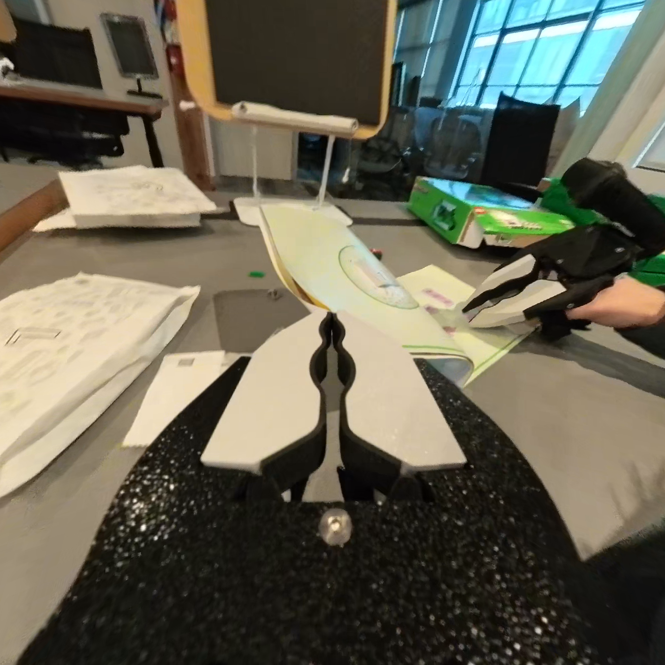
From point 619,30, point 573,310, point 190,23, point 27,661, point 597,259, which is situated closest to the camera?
point 27,661

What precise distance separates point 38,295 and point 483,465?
1.185 feet

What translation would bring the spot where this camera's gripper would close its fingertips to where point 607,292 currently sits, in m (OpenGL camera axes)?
(0.274, 0.031, -0.134)

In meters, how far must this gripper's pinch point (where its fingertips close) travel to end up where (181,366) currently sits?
0.155

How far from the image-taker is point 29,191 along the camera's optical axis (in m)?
0.413

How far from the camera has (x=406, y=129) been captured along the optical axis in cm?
347.1

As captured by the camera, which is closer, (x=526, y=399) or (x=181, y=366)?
(x=181, y=366)

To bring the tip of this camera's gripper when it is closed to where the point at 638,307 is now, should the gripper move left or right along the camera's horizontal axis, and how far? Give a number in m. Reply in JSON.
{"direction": "right", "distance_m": 0.301}

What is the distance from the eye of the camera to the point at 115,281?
0.301 metres

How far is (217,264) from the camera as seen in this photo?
0.381 meters

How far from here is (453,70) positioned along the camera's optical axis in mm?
4936

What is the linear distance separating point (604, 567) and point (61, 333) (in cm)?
39.6

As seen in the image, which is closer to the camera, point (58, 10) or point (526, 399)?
point (526, 399)

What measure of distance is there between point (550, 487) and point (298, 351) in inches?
8.62

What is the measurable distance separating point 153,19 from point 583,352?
13.320ft

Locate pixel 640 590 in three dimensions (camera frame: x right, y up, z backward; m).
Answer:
(0.176, -0.147, -0.160)

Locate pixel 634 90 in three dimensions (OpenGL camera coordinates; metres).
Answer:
(3.118, 2.496, -2.878)

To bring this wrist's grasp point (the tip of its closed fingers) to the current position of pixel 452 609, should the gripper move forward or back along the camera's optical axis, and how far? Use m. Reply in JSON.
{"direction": "back", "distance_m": 0.103}

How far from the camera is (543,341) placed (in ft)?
1.114

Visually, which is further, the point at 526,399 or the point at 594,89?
the point at 594,89

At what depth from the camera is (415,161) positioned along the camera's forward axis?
3434 mm

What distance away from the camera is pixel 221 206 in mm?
563

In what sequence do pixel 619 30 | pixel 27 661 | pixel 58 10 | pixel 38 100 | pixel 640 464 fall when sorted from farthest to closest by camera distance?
1. pixel 619 30
2. pixel 58 10
3. pixel 38 100
4. pixel 640 464
5. pixel 27 661

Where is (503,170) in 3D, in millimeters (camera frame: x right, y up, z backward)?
(818, 772, -1333)

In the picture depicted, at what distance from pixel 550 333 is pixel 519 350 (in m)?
0.042

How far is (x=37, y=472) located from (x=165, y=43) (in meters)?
2.550

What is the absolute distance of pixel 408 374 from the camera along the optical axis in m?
0.089
